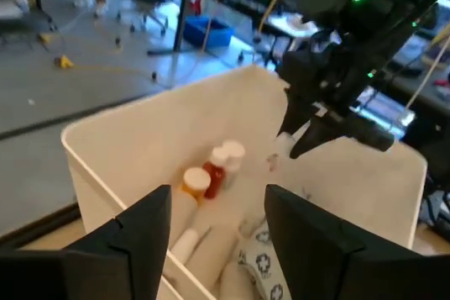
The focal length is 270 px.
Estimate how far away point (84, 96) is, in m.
2.069
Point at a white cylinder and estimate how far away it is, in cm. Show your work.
Location: (208, 260)
Edge pixels: (199, 245), (226, 263)
Size in pixels = sqrt((226 - 199)**2 + (263 - 245)**2) = 32 px
Physical size ~ 4.5 cm
Distance = focal length * physical size / size in pixels = 270 * 4.5 / 32 = 38.0 cm
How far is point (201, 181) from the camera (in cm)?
45.5
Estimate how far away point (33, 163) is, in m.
1.513
